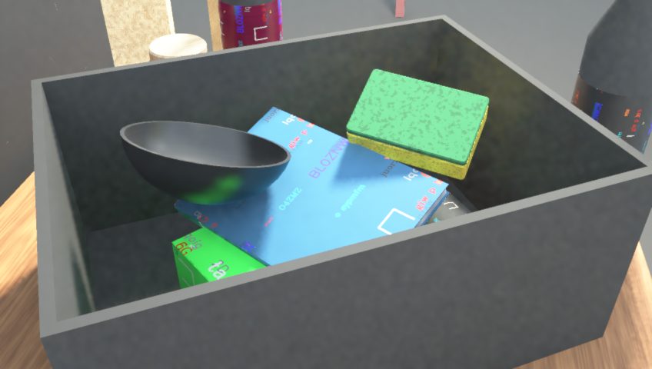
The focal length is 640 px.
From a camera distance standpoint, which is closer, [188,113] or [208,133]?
[208,133]

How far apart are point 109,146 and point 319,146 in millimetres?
200

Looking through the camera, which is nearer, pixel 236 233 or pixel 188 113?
pixel 236 233

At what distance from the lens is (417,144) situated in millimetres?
517

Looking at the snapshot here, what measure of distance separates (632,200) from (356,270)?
8.13 inches

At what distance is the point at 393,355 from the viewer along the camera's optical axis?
440mm

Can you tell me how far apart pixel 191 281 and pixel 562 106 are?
329mm

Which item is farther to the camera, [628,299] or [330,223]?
[628,299]

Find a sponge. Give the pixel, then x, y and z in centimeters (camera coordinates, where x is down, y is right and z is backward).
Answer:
[418, 123], at (-5.0, 7.6, -52.7)

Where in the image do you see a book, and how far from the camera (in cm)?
(321,197), 52.0 cm

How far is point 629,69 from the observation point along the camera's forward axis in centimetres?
54.7

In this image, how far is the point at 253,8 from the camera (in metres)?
0.740

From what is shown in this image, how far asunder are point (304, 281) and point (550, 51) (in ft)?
10.365

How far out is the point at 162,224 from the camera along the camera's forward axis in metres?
0.652

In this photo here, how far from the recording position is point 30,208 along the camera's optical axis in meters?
0.678

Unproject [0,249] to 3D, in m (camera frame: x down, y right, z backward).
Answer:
(0.063, -0.318, -0.626)

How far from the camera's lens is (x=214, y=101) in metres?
0.611

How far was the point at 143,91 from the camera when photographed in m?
0.580

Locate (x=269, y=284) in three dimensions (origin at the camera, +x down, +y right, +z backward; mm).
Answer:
(55, -31, -358)
